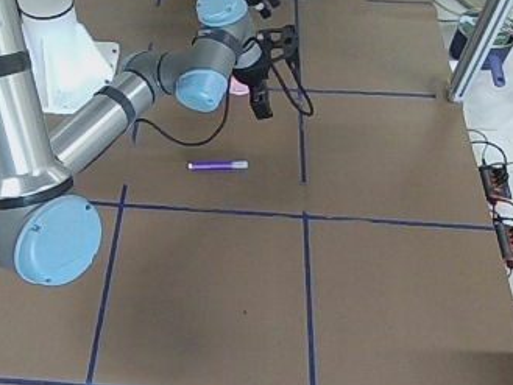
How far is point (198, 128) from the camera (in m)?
1.392
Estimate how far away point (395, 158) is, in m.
1.344
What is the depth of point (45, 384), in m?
1.027
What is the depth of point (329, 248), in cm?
119.3
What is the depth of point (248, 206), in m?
1.257
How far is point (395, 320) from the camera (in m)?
1.100
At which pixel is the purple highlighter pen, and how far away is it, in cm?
(228, 166), 131.4 cm
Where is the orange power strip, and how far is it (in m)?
(496, 181), 1.375 m
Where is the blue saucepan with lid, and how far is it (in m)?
(507, 35), 1.629 m
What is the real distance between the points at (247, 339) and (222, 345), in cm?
4.9
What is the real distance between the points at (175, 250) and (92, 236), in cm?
46.3
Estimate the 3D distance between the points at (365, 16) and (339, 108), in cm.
38.6
